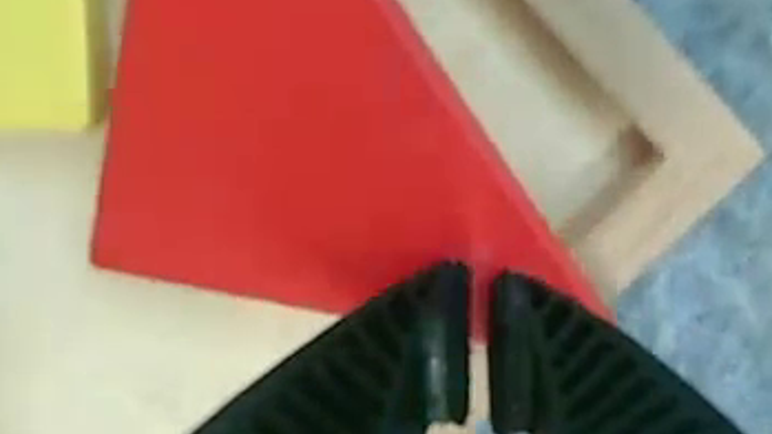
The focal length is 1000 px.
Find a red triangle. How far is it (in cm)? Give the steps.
Pixel: (301, 160)
Edge pixels: (100, 202), (397, 4)
Span in the image = √((397 - 100)² + (202 - 4)²) = 357 px
Physical span ≈ 4.3 cm
Distance = focal length × physical span / span in the image = 1000 × 4.3 / 357 = 12.0 cm
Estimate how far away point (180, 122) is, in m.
0.117
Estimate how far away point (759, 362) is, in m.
0.139
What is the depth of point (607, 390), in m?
0.101
